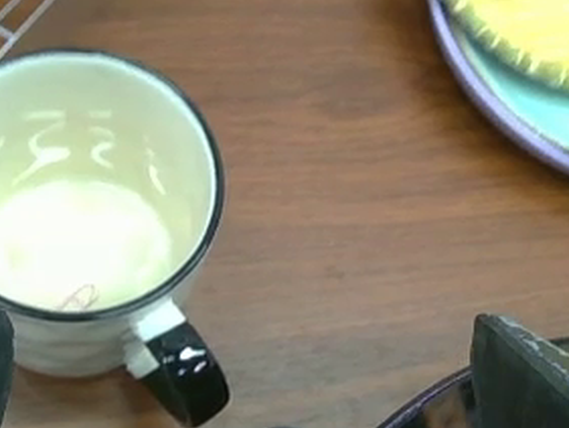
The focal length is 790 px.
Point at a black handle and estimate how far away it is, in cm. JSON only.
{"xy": [187, 382], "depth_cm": 22.7}
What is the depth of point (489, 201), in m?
0.364
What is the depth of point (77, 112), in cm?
26.5
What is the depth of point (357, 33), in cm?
39.0
